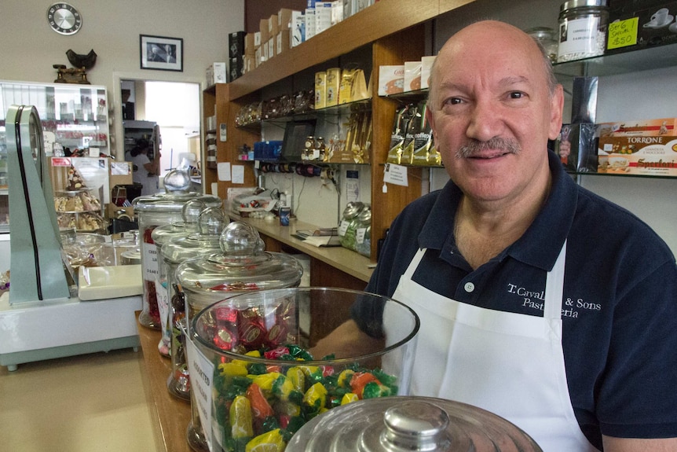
In the real scene, the yellow wrapped candy @ x=241, y=417 and the glass jar lid @ x=239, y=266 are separated by 298 millimeters, point to point.
From one end to the other, the glass jar with dark candy @ x=154, y=219 is roughly 319 millimeters.
If the glass jar lid @ x=239, y=266 and the glass candy jar @ x=174, y=292 were placed side by side, the bigger would be the glass candy jar.
Going straight from the glass jar with dark candy @ x=154, y=219 to the glass candy jar @ x=174, y=292 covers 358 millimeters.
The span of the glass jar with dark candy @ x=154, y=219 from edge to edge is 167 millimeters.
Edge to edge, the yellow wrapped candy @ x=241, y=417 spans 22 millimeters.
The glass candy jar @ x=174, y=292 appears at a camera distance of 1133 millimeters.
